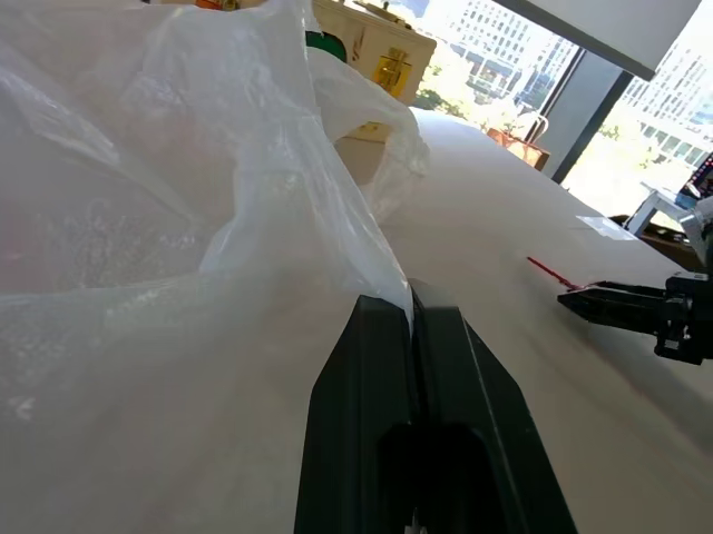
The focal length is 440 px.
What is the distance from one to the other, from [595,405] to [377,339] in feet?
0.84

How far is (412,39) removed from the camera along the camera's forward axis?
499mm

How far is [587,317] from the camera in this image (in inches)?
13.08

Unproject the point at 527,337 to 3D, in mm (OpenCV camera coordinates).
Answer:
(120, 48, 306)

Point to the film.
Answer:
(333, 211)

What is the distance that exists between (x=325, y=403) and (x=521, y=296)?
318 millimetres

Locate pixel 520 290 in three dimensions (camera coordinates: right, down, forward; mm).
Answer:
(136, 18, 359)

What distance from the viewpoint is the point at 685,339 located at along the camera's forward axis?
28.9cm

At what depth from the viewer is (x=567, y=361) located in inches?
11.76

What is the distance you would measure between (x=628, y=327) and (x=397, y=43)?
0.38 meters

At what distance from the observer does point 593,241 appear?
554 mm

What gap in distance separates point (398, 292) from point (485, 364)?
0.070 ft

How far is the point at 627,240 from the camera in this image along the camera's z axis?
0.62 metres

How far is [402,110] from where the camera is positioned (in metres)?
0.21

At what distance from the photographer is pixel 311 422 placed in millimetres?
65

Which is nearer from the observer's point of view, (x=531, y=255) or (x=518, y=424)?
(x=518, y=424)

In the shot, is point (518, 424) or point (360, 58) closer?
point (518, 424)

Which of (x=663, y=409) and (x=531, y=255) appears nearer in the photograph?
(x=663, y=409)
